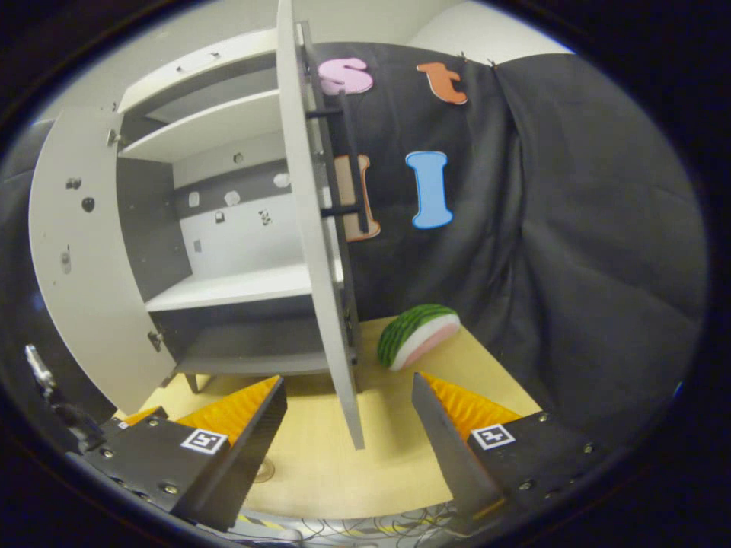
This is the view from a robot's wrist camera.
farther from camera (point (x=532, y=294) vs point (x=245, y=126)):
point (x=532, y=294)
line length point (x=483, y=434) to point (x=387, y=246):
68.8 centimeters
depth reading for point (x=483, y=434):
6.7 centimeters
